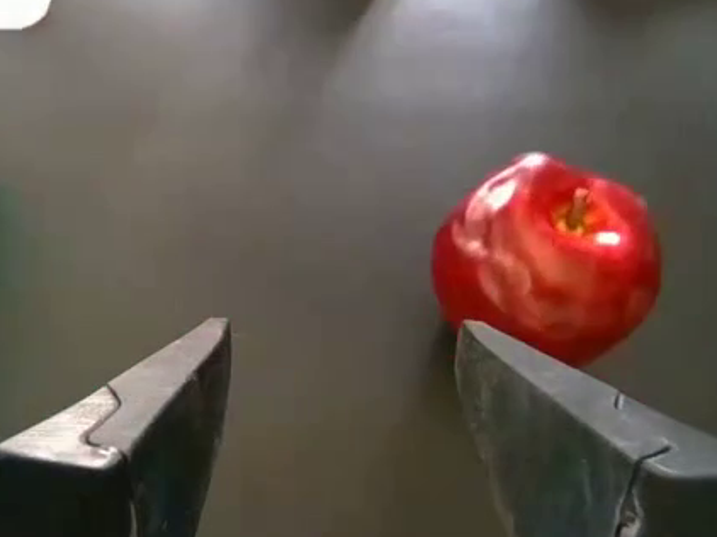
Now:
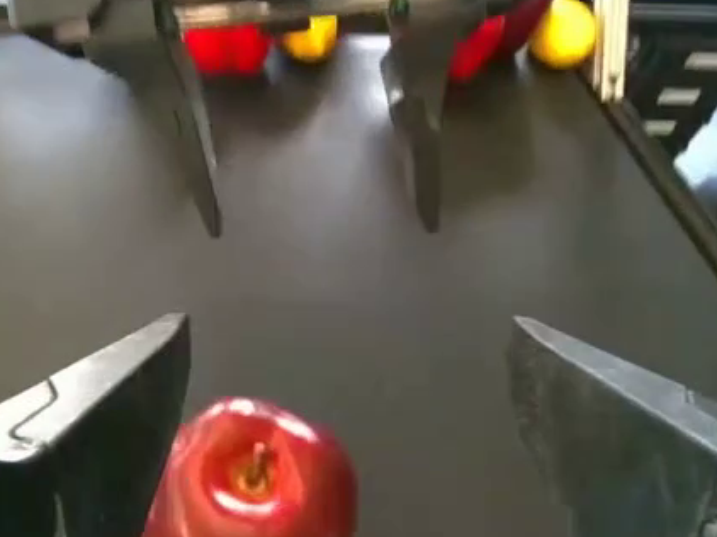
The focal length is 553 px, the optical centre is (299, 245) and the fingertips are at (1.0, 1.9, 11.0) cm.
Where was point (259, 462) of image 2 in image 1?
[580, 206]
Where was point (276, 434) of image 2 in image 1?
[588, 186]
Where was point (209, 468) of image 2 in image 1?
[530, 209]
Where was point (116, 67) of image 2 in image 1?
out of view
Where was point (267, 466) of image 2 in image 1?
[585, 214]
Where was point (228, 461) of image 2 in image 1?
[547, 205]
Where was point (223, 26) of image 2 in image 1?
out of view
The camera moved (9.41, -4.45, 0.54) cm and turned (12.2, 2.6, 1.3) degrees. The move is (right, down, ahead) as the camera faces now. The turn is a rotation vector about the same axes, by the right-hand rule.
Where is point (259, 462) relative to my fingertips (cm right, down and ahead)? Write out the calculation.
Same point in image 1: (580, 206)
Lens distortion: small
Without the rotation = (580, 206) rotated by (-12.2, -2.6, -1.3) degrees = (551, 318)
Parallax in x = 551 − 259 = 292 px
Pixels from centre = 551 − 299 = 252 px
Depth = (focal length × move right − pixels from centre × move ahead) / parallax = (553 × 9.41 − 252 × 0.54) / 292 = (5203.73 − 136.08) / 292 = 5067.65 / 292 = 17.4 cm
Right of the camera = (x − centre x) × depth / focal length = (259 − 299) × 17.4 / 553 = -1.3 cm
Down from the camera = (y − centre y) × depth / focal length = (462 − 245) × 17.4 / 553 = 6.8 cm
Offset = (right, down, depth) − fingertips = (-1.3, 6.8, 17.4) − (1.0, 1.9, 11.0) = (-2.3, 4.9, 6.4) cm
Would the fingertips close on that exact spot? no
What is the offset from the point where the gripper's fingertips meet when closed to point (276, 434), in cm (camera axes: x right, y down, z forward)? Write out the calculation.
Same point in image 1: (588, 186)
Lens distortion: small
Without the rotation = (588, 186) rotated by (-12.2, -2.6, -1.3) degrees = (556, 298)
Parallax in x = 556 − 276 = 280 px
Pixels from centre = 556 − 299 = 257 px
Depth = (focal length × move right − pixels from centre × move ahead) / parallax = (553 × 9.41 − 257 × 0.54) / 280 = (5203.73 − 138.78) / 280 = 5064.95 / 280 = 18.1 cm
Right of the camera = (x − centre x) × depth / focal length = (276 − 299) × 18.1 / 553 = -0.8 cm
Down from the camera = (y − centre y) × depth / focal length = (434 − 245) × 18.1 / 553 = 6.2 cm
Offset = (right, down, depth) − fingertips = (-0.8, 6.2, 18.1) − (1.0, 1.9, 11.0) = (-1.8, 4.3, 7.1) cm
Would the fingertips close on that exact spot? no
